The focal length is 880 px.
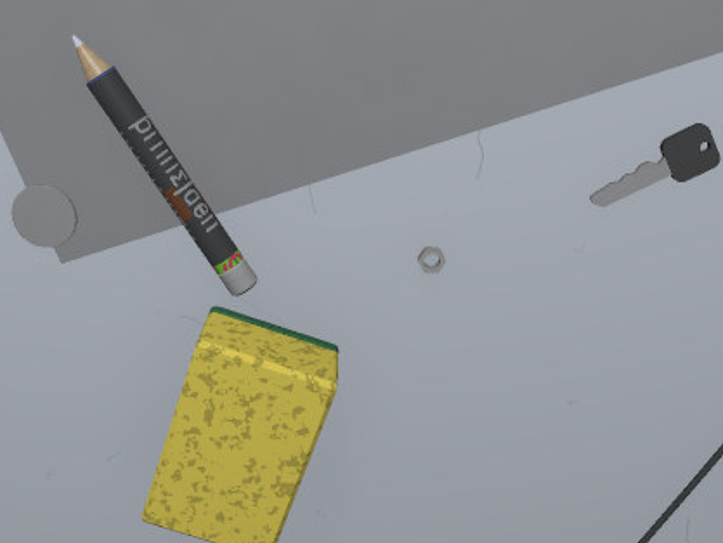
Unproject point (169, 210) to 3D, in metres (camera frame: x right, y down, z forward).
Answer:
(-0.077, -0.024, 0.348)

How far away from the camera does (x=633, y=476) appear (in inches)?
15.45

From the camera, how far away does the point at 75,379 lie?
0.37 meters

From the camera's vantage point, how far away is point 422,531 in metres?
0.40

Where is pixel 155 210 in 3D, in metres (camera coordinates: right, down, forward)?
(-0.083, -0.024, 0.348)

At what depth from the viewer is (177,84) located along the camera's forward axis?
0.33 m

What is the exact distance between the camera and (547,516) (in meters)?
0.40

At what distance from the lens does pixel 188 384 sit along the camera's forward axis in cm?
33.3

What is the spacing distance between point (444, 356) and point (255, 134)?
0.399ft

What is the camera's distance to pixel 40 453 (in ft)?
1.27

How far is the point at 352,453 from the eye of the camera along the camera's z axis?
15.25 inches
